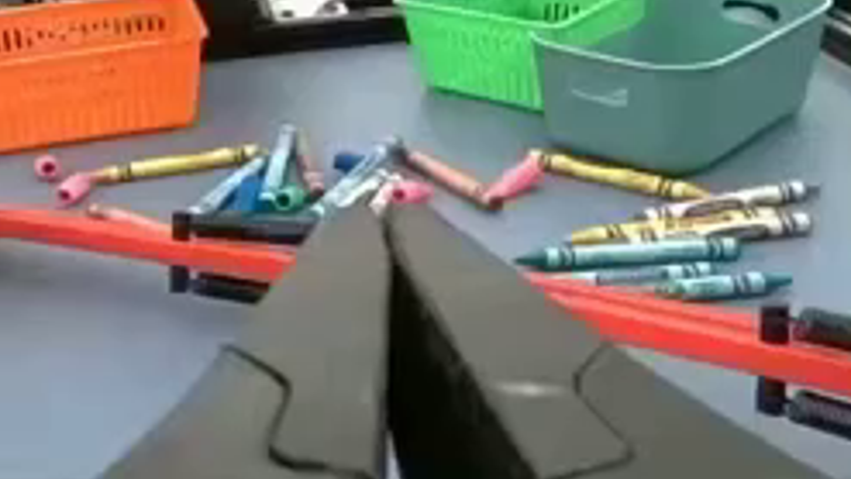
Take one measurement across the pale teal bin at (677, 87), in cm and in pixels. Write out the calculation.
Physical size ~ 14.2 cm
Edge pixels: (534, 51), (803, 89)
Size in pixels = sqrt((803 - 534)**2 + (89 - 51)**2) = 272 px
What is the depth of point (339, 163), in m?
0.572
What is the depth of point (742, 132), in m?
0.543
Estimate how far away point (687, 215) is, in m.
0.484
